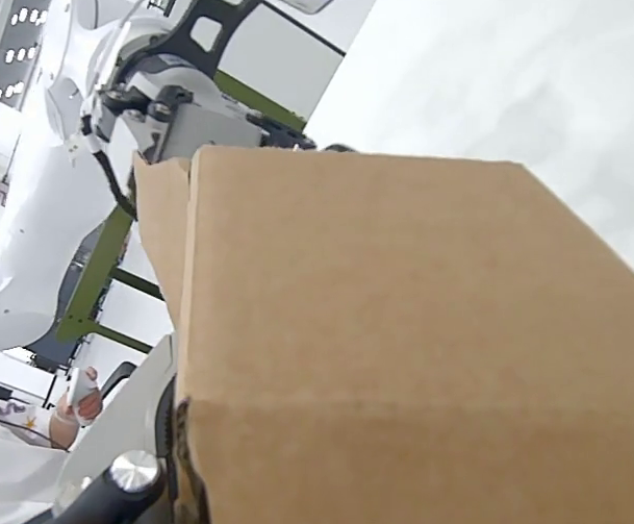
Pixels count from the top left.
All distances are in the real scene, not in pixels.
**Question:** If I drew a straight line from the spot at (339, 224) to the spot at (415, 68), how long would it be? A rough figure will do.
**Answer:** 16 inches.

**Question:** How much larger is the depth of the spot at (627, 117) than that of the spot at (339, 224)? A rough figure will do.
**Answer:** 6 inches.

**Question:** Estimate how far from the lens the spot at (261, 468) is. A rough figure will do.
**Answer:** 2 inches.

